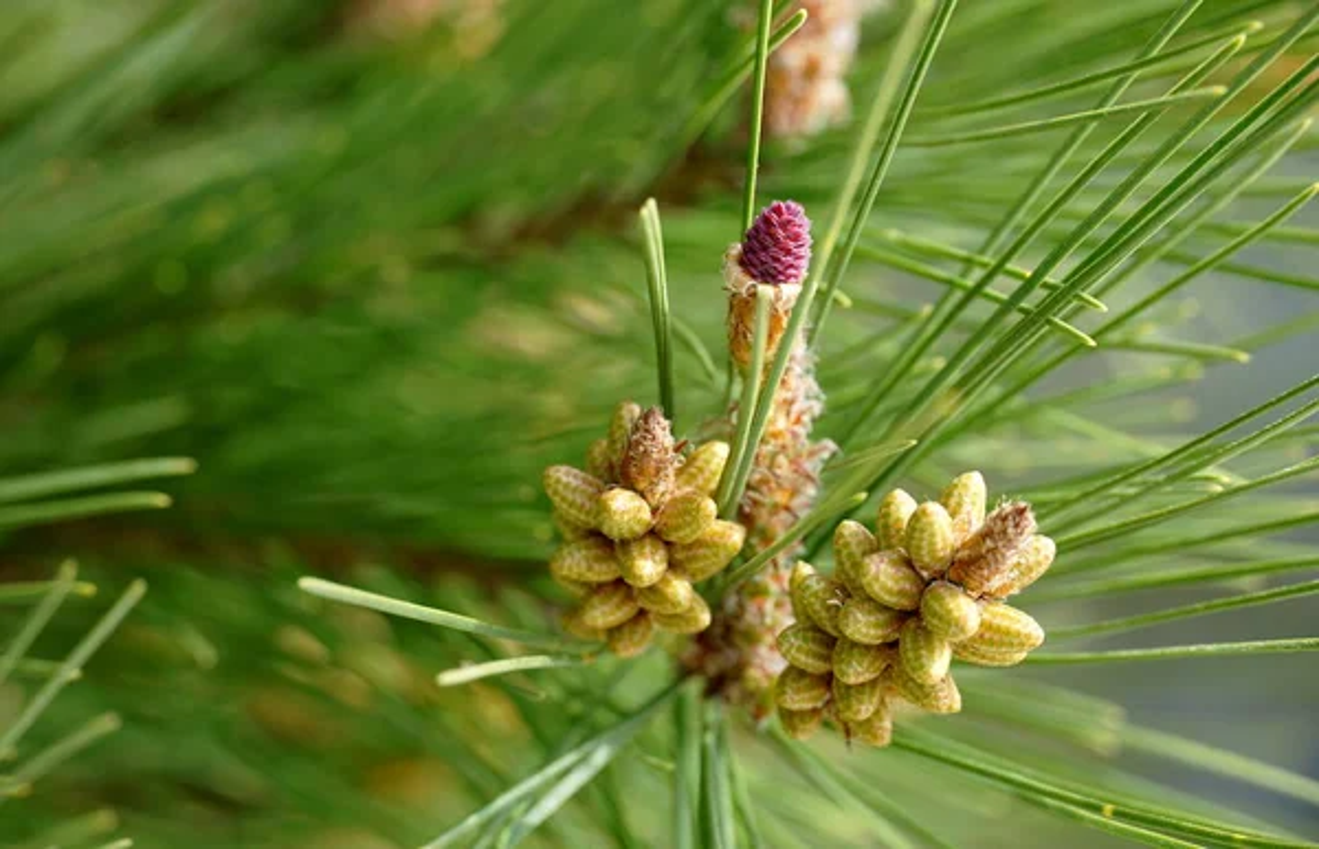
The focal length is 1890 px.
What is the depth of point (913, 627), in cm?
26.7
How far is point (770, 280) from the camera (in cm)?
25.6
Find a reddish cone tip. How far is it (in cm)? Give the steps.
Location: (779, 245)
Edges: (768, 282), (792, 201)
Size in the image = √((792 - 768)² + (282 - 201)²) = 84 px
Real size ≈ 1.1 cm
Depth = focal length × real size / size in the image = 1890 × 1.1 / 84 = 24.8 cm
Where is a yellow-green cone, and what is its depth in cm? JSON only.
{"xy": [1005, 630], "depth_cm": 26.3}
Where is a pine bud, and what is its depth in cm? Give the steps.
Location: (649, 458)
Edges: (649, 504), (651, 408)
Size in the image = √((651 - 649)² + (504 - 408)²) = 96 px
Real size ≈ 1.4 cm
Depth = focal length × real size / size in the image = 1890 × 1.4 / 96 = 27.6 cm
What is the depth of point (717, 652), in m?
0.309
